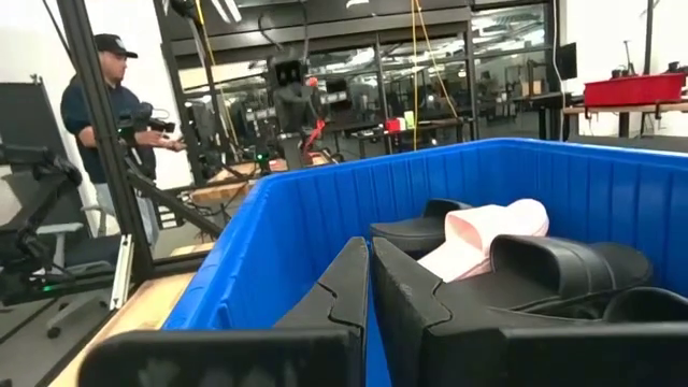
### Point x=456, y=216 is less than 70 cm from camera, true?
Yes

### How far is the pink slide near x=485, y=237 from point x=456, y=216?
Approximately 6.2 cm

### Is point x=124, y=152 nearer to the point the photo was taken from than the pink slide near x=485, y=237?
No

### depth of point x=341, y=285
Approximately 7.3 cm

